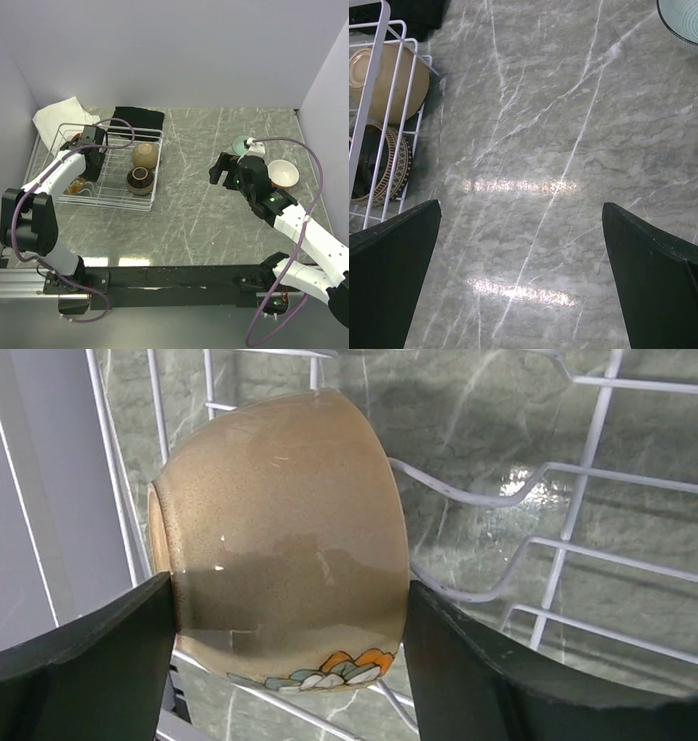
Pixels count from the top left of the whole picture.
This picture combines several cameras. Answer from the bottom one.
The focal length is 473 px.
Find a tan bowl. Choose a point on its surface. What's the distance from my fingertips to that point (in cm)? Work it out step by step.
Where the fingertips would meet: pixel (292, 587), depth ~ 14.9 cm
Tan bowl: pixel (277, 540), depth ~ 13.0 cm
Forward = object depth - fingertip depth = 13.0 - 14.9 = -1.9 cm
Right of the fingertips ~ -0.3 cm
Down from the fingertips ~ -1.5 cm
Distance = sqrt(forward**2 + right**2 + down**2) = sqrt((-1.9)**2 + (-0.3)**2 + (-1.5)**2) = 2.4 cm
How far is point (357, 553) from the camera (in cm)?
13.1
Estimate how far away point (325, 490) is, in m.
0.132
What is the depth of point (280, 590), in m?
0.132
